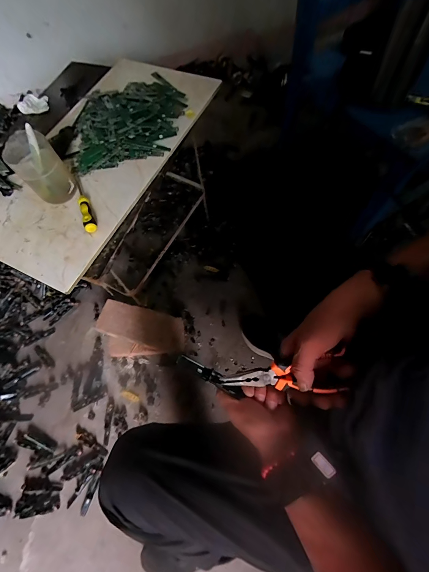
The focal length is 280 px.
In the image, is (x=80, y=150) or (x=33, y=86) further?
(x=33, y=86)

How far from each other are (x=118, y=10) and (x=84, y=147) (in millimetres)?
868

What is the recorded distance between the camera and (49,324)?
0.895m

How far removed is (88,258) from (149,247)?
493mm

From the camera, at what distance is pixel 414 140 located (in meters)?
0.520

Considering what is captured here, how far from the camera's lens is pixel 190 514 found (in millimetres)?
323

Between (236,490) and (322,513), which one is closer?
(322,513)

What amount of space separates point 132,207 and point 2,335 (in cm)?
66.7

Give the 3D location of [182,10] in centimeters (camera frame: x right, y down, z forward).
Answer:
(-12.0, -103.6, 106.7)

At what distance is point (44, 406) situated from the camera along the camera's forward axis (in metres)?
0.792

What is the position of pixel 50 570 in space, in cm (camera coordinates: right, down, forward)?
(-37.2, 64.6, 64.5)

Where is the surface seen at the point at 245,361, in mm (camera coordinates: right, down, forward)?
(88, 219, 821)

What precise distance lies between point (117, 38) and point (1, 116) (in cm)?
56.8

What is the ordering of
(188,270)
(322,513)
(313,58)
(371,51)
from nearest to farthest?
1. (322,513)
2. (371,51)
3. (313,58)
4. (188,270)

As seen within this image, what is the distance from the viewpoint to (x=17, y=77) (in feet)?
3.706

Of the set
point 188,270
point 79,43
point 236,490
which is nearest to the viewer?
point 236,490

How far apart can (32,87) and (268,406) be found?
4.929 feet

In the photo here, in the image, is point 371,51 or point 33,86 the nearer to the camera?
point 371,51

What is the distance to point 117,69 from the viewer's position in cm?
67.3

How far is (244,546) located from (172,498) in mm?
93

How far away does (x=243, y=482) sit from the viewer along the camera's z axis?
13.12 inches

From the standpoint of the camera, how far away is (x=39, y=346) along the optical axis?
2.867 ft

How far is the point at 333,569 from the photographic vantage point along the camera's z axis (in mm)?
265
